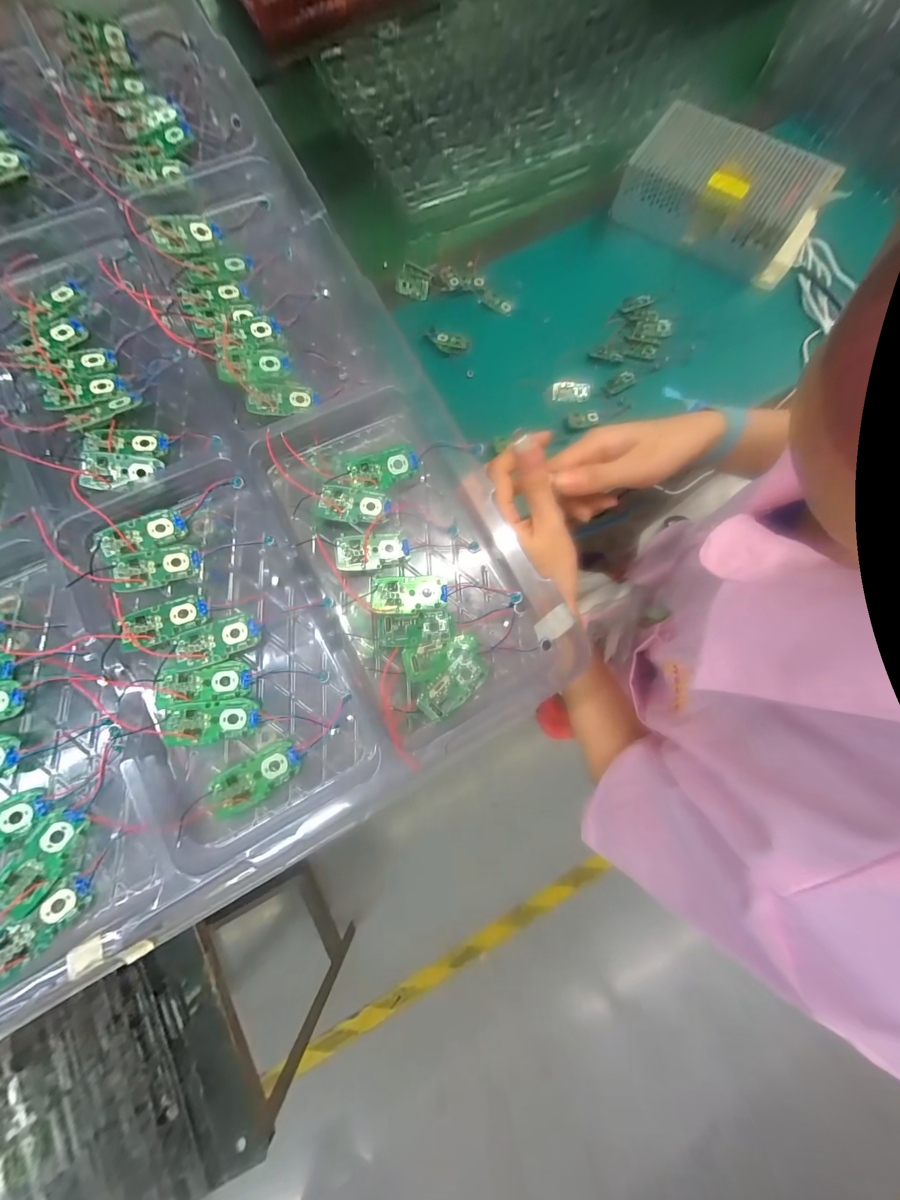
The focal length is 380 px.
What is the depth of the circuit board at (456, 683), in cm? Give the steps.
Endpoints: (423, 715), (483, 660)
Physical span ≈ 4.0 cm
Span in the image = √((483 - 423)² + (715 - 660)²) = 81 px
Depth = focal length × physical span / span in the image = 380 × 4.0 / 81 = 18.8 cm
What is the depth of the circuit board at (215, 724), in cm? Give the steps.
Endpoints: (158, 729), (260, 717)
Physical span ≈ 4.7 cm
Span in the image = √((260 - 158)² + (729 - 717)²) = 103 px
Depth = focal length × physical span / span in the image = 380 × 4.7 / 103 = 17.3 cm
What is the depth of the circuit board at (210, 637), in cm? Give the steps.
Endpoints: (170, 654), (261, 627)
Physical span ≈ 4.5 cm
Span in the image = √((261 - 170)² + (654 - 627)²) = 95 px
Depth = focal length × physical span / span in the image = 380 × 4.5 / 95 = 18.0 cm
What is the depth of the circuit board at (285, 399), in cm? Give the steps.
Endpoints: (245, 404), (316, 395)
Physical span ≈ 4.0 cm
Span in the image = √((316 - 245)² + (404 - 395)²) = 72 px
Depth = focal length × physical span / span in the image = 380 × 4.0 / 72 = 21.1 cm
